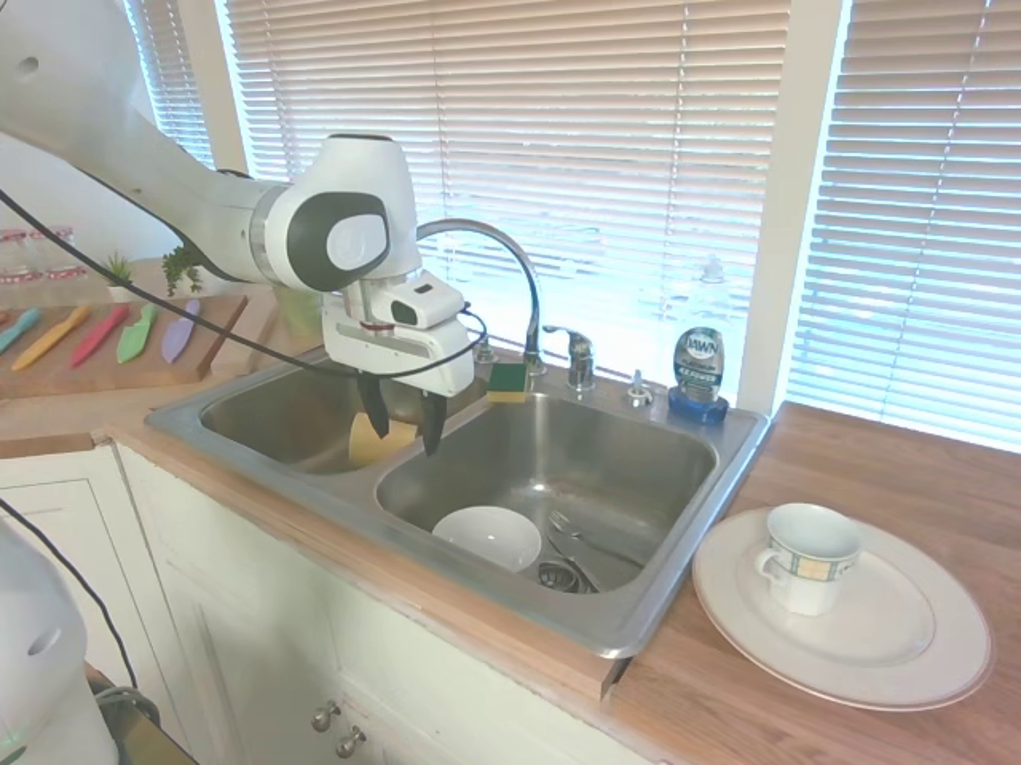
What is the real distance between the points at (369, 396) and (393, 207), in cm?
24.4
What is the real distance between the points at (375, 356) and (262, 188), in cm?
21.3
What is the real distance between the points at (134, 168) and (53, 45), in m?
0.167
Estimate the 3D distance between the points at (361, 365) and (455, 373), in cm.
14.0
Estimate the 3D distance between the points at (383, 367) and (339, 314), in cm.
7.9
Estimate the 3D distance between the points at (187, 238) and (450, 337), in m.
0.254
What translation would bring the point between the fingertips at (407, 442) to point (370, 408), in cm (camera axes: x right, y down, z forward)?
-4.4, -4.1, -0.3
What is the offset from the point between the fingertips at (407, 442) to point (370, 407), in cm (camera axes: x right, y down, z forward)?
-4.3, -4.3, -0.4
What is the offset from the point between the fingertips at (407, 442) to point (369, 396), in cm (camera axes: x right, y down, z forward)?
-4.4, -5.6, -1.2
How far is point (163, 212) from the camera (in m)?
0.528
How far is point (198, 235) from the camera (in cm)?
55.8
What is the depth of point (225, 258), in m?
0.565
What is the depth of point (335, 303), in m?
0.704
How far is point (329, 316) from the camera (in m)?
0.715
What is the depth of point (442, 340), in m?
0.623
